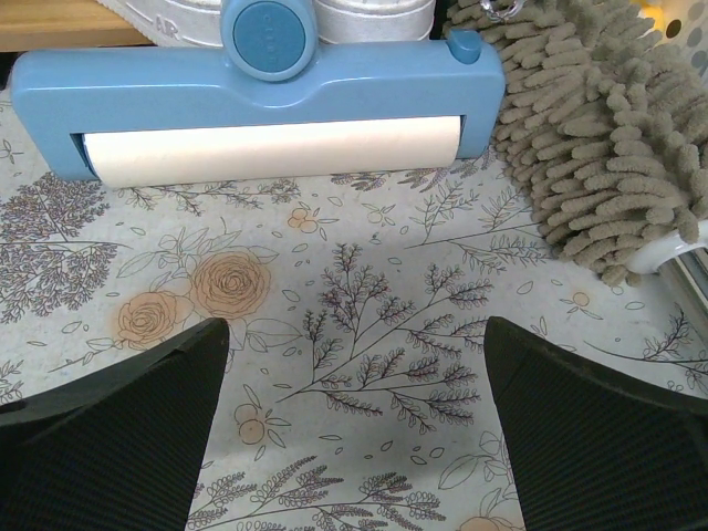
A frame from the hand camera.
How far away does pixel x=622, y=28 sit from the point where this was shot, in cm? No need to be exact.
Somewhere near 23cm.
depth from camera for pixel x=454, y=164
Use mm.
It's roughly 261mm from the lens.
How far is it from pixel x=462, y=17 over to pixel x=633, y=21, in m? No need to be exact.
My estimate is 0.09m.
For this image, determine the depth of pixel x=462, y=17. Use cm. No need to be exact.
Maybe 25cm.
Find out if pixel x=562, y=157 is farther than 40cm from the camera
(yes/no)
no
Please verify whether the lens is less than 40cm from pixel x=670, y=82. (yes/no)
yes
